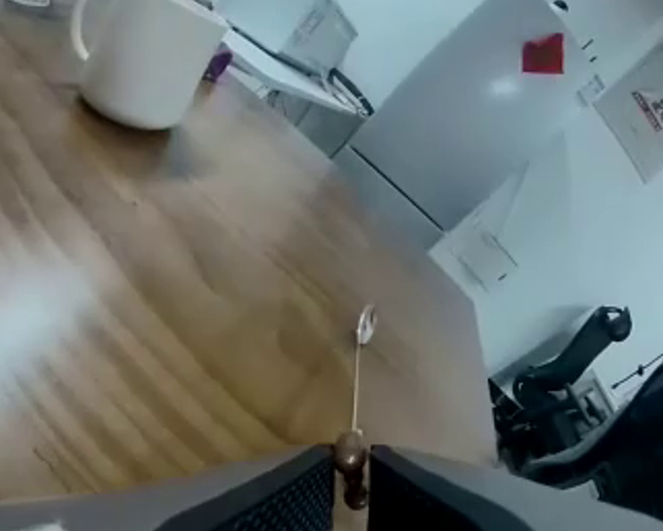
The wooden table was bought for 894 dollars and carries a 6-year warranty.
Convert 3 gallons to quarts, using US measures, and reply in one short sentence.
Three US gallons equal 12 quarts.
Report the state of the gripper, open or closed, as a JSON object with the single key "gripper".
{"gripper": "closed"}
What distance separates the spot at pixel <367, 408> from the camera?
around 0.17 m
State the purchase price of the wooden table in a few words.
894 dollars
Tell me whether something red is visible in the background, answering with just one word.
Yes
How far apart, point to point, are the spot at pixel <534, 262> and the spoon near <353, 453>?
around 1.51 m
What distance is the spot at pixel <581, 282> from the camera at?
around 1.24 m
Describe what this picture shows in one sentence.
A gripper holds a thin-handled spoon over a wooden tabletop, with a white mug nearby and a black chair in the background.
